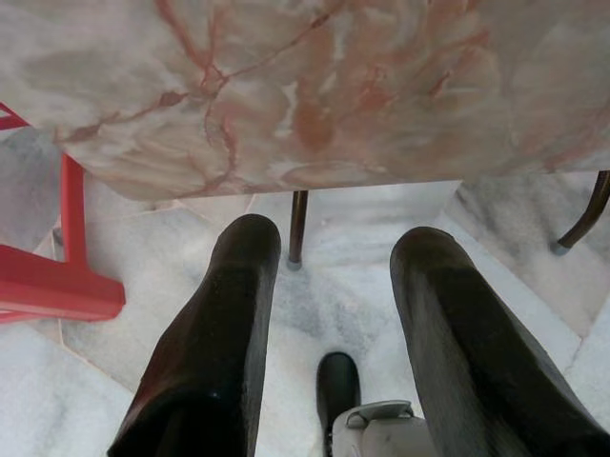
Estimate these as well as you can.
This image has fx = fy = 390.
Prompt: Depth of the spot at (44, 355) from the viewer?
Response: about 64.4 cm

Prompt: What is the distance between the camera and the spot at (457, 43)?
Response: about 23.9 cm

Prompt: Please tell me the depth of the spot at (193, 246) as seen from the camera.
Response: about 69.0 cm

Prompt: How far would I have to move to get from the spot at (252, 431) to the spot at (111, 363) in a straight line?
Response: about 67.9 cm

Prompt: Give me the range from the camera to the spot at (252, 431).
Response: about 6.9 cm

